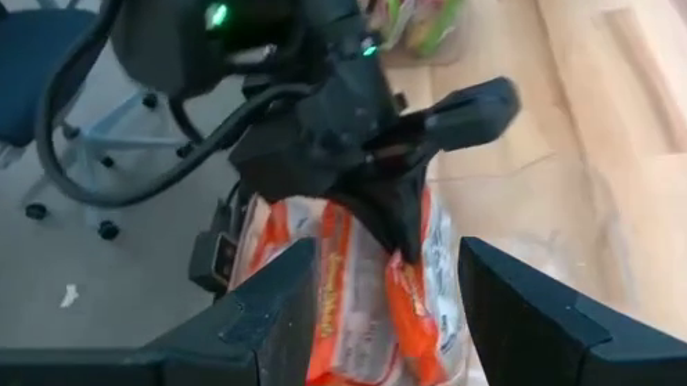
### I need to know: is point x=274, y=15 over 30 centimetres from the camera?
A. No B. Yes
A.

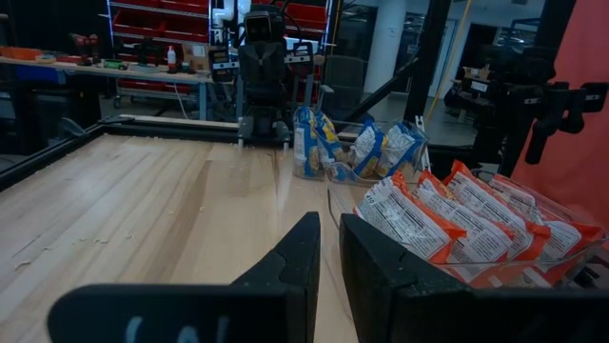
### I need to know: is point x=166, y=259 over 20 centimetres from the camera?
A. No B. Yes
B.

